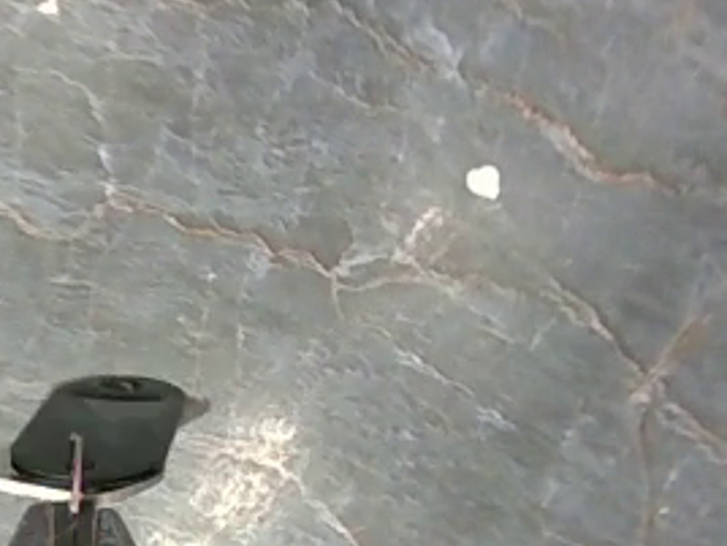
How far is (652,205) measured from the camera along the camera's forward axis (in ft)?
0.852

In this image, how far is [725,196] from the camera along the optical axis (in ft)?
0.853

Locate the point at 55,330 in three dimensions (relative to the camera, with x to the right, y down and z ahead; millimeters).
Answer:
(-70, 13, 261)

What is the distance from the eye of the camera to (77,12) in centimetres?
24.8

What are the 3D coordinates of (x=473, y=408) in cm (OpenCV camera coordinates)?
(2.3, 3.0, 26.7)

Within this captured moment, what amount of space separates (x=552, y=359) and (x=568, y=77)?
5.9 cm

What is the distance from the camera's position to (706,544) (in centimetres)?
27.4

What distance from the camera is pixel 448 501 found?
27.1cm

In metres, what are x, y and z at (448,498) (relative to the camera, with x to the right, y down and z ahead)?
(0.018, 0.051, 0.271)

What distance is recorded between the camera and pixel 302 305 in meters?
0.261

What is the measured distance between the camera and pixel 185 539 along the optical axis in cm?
27.1

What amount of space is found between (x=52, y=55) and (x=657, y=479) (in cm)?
16.0

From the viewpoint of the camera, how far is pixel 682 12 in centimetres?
25.3

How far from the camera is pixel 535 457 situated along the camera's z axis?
0.884ft

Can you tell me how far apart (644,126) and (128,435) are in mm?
132
